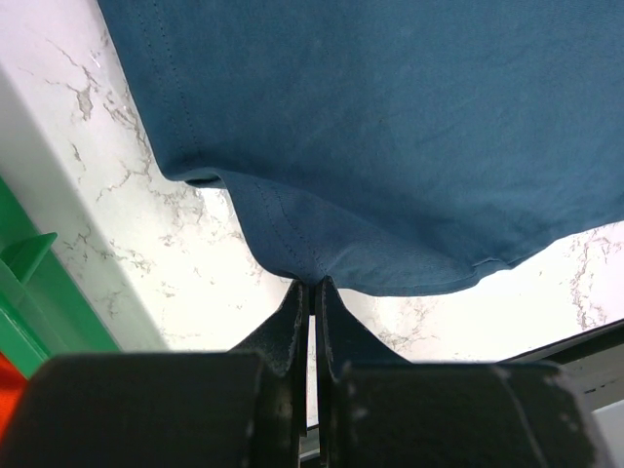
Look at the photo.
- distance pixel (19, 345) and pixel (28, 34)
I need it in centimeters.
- Roughly 10.6 centimeters.
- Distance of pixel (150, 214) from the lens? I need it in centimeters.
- Roughly 17.8 centimeters.
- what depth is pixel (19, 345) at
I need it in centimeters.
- Roughly 12.3 centimeters.
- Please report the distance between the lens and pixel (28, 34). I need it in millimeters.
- Roughly 132 millimeters.
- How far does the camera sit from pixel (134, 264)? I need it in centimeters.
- Roughly 19.0 centimeters.
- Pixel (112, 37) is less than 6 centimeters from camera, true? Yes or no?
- No.
